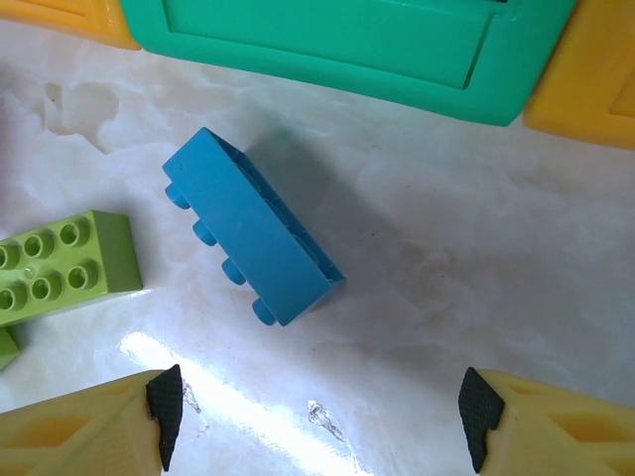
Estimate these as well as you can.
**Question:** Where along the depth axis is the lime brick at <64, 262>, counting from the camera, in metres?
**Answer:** About 0.142 m.

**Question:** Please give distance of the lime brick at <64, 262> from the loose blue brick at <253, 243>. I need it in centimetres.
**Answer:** About 7.9 cm.

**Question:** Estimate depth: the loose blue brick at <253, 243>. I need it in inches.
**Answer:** About 4.5 in.

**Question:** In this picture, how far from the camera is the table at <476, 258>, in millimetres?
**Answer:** About 131 mm.

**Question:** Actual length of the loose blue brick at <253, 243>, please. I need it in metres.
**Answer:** About 0.063 m.

